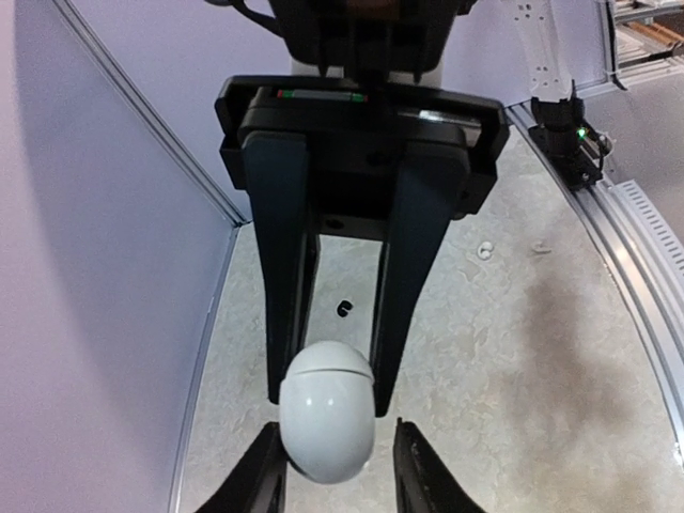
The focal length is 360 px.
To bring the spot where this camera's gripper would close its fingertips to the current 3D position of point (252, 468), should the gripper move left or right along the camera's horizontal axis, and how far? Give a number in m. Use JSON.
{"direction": "left", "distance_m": 0.020}

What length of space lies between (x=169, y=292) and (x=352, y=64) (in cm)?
70.7

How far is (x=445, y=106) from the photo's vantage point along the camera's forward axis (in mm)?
113

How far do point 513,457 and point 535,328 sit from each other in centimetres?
16.6

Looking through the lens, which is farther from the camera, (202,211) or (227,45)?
(202,211)

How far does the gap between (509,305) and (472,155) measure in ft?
1.272

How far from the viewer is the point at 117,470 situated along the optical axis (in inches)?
16.82

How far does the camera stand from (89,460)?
393mm

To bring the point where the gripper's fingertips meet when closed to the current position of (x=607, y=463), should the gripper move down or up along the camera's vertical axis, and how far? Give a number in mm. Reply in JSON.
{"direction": "down", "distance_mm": 172}

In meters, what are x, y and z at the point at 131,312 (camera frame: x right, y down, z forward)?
(-0.374, 0.110, 0.580)

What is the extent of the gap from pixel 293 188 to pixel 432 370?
40.9cm

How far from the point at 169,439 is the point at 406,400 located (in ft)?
1.425

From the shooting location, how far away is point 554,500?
0.897ft

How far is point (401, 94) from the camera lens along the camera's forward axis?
11.2 centimetres

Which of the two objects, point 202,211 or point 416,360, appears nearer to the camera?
point 416,360

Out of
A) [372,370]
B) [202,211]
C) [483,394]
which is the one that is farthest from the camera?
[202,211]

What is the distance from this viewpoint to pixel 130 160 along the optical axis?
2.209 ft

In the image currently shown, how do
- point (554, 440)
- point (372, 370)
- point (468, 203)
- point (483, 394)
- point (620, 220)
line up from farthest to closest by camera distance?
point (620, 220) > point (483, 394) > point (554, 440) > point (468, 203) > point (372, 370)

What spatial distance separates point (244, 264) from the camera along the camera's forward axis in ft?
2.622

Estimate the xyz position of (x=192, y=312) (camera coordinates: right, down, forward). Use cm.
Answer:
(-31.1, 13.0, 72.7)

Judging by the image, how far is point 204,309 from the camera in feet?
2.508

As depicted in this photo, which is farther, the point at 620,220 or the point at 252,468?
the point at 620,220

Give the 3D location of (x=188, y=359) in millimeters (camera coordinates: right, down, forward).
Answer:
(-303, 218, 669)

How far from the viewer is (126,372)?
0.525 m

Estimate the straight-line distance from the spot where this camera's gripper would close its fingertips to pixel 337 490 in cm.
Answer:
39.0

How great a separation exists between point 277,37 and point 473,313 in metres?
0.617

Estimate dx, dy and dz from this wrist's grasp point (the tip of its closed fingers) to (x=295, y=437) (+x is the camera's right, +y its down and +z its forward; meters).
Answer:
(-0.011, -0.008, -0.013)
